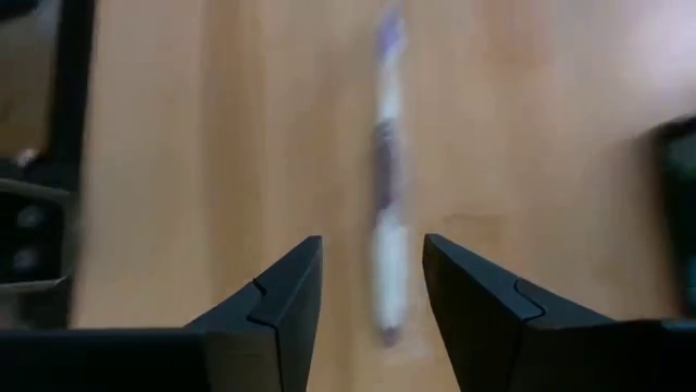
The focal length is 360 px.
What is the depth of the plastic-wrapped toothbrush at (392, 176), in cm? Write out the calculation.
Actual span ≈ 1.5 cm
Edges: (376, 176), (404, 176)
Apparent span = 404 - 376 = 28 px
Distance from the camera = focal length * actual span / apparent span = 360 * 1.5 / 28 = 19.3 cm
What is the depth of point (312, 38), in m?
0.21
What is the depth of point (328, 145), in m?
0.20
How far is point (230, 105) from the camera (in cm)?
20.2
